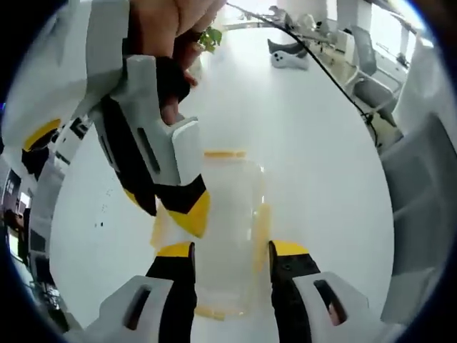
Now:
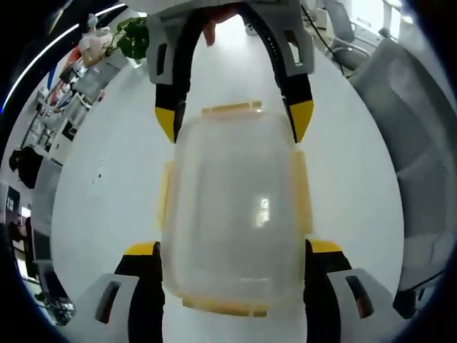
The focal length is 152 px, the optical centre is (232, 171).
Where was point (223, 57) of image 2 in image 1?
[244, 100]
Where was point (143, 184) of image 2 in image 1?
[149, 261]
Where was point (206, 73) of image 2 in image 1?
[221, 124]
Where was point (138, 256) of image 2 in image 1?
on the gripper
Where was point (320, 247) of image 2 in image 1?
on the gripper
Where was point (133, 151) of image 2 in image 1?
[136, 216]
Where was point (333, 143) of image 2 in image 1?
[344, 254]
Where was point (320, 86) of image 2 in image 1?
[350, 169]
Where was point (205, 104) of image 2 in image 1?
[218, 183]
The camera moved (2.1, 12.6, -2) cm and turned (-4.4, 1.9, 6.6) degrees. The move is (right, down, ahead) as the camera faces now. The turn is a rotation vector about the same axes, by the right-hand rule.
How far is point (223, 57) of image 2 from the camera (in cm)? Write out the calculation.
In image 1: (244, 100)
Lens distortion: too large to triangulate
Depth ~ 33.8 cm
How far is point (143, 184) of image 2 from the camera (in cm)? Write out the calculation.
In image 1: (149, 261)
Lens distortion: too large to triangulate
Depth ~ 21.5 cm
